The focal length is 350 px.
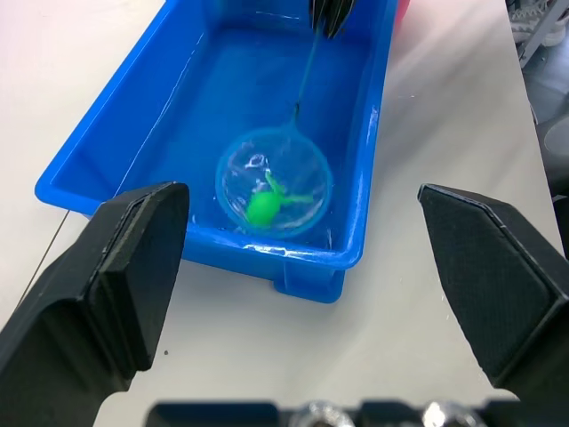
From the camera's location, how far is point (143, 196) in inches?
2.92

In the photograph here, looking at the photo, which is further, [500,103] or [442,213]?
[500,103]

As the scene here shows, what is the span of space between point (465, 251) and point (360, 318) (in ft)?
0.570

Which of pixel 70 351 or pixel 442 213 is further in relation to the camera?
pixel 442 213

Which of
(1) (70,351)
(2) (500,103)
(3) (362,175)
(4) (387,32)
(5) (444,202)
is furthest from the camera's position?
(2) (500,103)

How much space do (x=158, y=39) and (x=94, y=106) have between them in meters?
0.087

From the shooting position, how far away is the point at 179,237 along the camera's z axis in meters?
0.089

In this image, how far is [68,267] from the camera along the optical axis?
2.26 inches

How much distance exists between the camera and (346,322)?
0.237 meters

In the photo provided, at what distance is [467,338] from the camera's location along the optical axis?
0.077 metres

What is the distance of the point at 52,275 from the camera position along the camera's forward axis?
0.057 m

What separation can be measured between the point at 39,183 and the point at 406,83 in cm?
33.7

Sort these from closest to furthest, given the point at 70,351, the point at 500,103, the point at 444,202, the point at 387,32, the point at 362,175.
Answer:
the point at 70,351 → the point at 444,202 → the point at 362,175 → the point at 387,32 → the point at 500,103

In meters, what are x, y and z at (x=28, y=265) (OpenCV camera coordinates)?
(-0.190, 0.039, 0.260)

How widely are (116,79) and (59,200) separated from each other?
0.101 meters

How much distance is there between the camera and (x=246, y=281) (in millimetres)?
250

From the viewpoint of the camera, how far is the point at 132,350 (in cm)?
6.6

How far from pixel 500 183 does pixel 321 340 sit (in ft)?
0.687

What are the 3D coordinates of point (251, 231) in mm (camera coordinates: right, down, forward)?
(-22, 13, 245)

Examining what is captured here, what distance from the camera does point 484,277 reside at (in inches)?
2.78

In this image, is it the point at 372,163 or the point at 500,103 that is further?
the point at 500,103

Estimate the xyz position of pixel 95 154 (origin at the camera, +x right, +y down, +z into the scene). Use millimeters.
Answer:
(-126, -40, 236)
